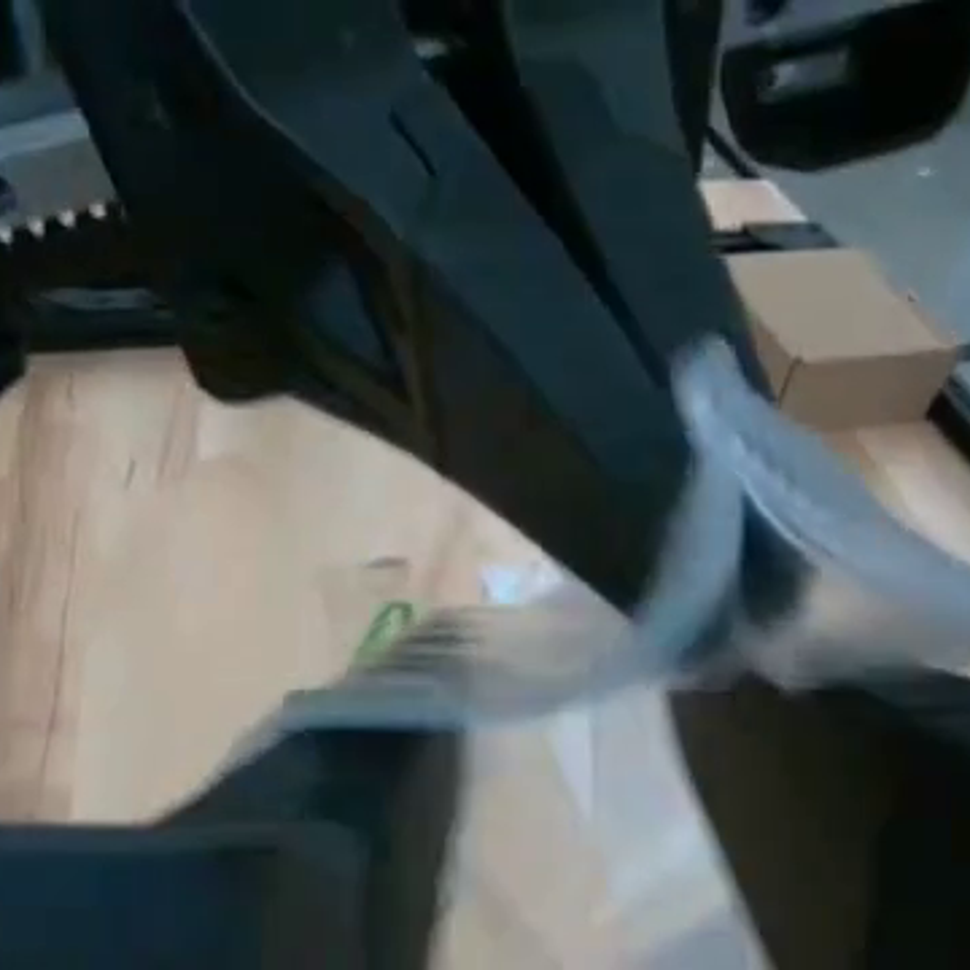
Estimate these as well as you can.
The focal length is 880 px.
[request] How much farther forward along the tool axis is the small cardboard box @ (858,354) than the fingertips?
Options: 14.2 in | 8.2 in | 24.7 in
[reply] 14.2 in
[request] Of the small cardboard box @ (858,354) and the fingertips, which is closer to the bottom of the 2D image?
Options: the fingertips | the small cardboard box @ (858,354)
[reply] the fingertips
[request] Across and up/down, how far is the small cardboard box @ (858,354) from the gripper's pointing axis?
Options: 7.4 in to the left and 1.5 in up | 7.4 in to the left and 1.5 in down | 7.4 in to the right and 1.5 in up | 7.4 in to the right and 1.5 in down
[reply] 7.4 in to the right and 1.5 in down
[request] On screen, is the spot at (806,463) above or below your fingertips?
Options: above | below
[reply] above
